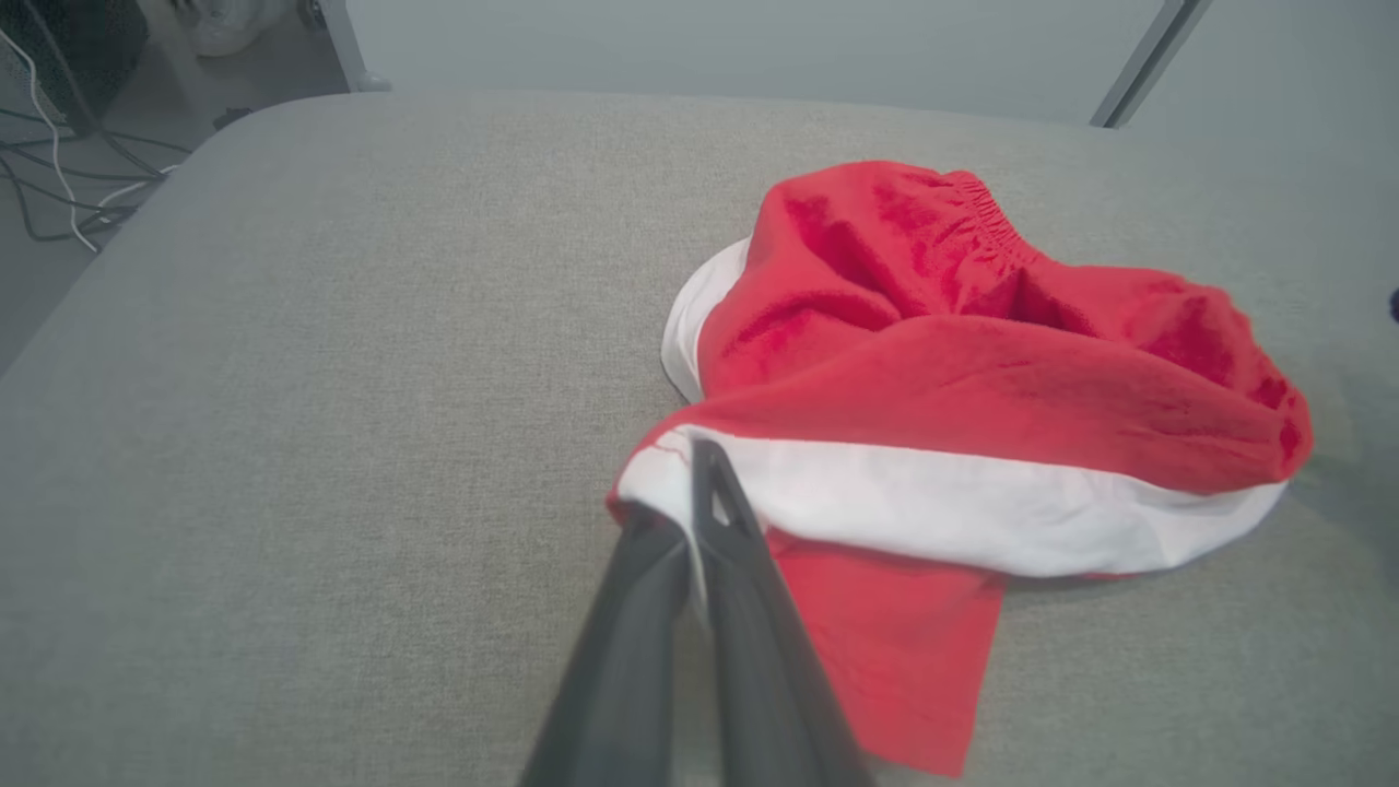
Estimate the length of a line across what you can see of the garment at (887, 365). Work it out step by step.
True size ~ 17.3 cm
Endpoints: (753, 233), (1099, 574)
Size in pixels = sqrt((1099 - 753)**2 + (574 - 233)**2) = 486 px
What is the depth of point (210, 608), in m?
0.166
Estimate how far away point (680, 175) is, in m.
0.318
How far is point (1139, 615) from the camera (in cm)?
19.2
